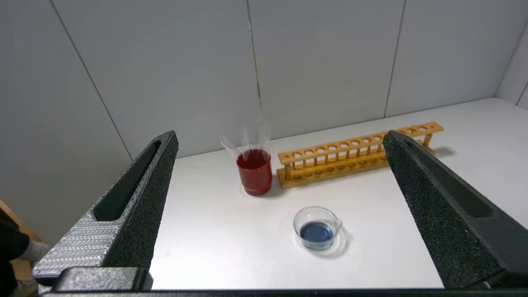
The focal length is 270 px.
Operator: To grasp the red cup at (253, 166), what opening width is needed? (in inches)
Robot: Probably around 2.9 in.
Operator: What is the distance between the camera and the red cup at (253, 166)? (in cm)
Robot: That's 66.3 cm.
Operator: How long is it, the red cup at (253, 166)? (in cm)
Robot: Somewhere around 11.0 cm.
